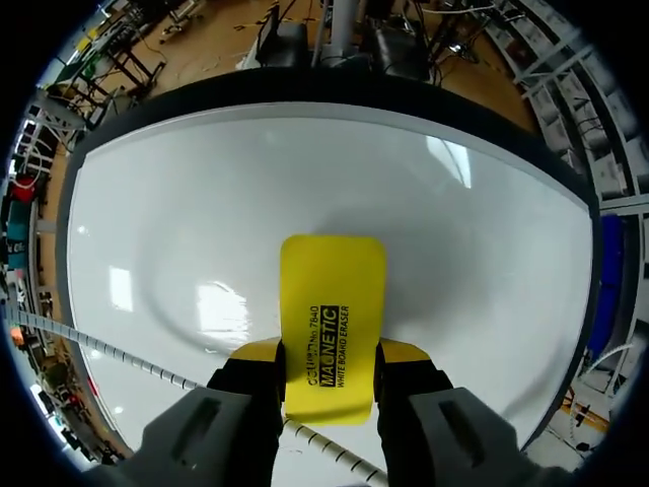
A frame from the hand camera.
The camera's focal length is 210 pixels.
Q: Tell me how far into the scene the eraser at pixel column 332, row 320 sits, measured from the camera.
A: 8.9 cm.
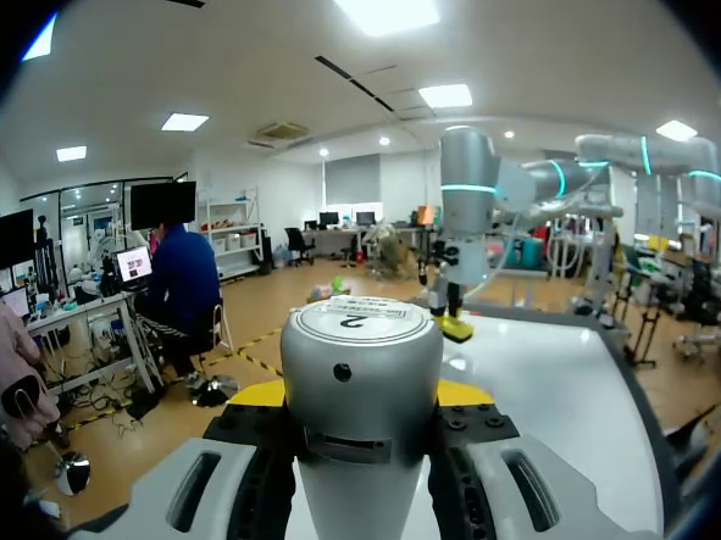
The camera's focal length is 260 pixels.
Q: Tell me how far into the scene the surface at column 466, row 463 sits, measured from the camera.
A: 4.8 cm.
